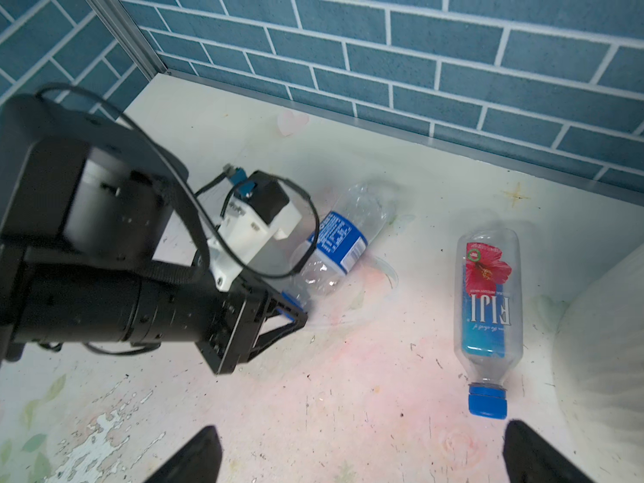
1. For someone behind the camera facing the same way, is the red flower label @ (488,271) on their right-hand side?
Yes.
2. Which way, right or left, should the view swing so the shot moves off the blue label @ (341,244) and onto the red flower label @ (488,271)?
Right.
